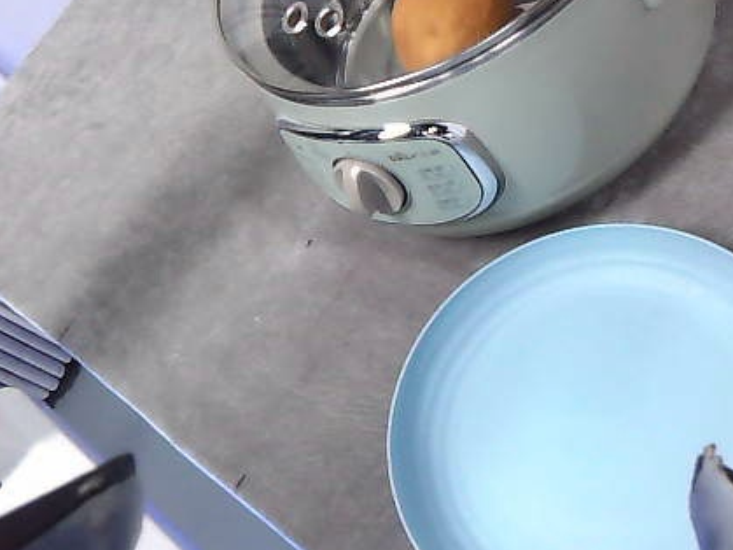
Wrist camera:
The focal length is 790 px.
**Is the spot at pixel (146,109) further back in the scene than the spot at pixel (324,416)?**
Yes

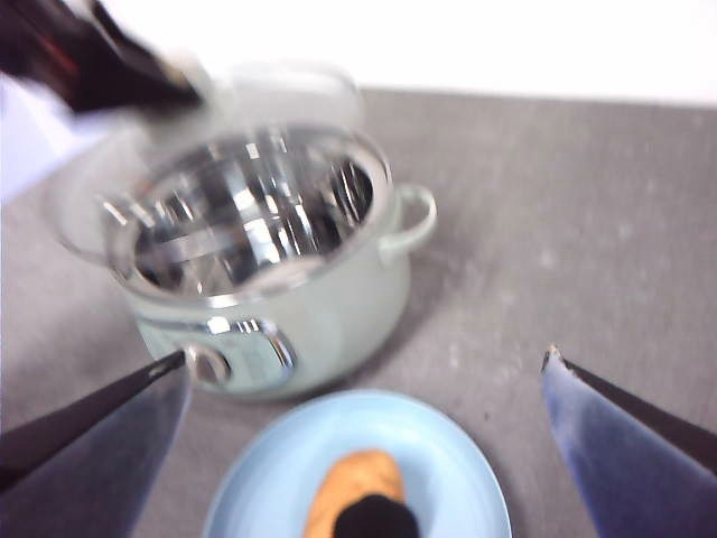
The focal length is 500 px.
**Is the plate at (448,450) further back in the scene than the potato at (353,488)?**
Yes

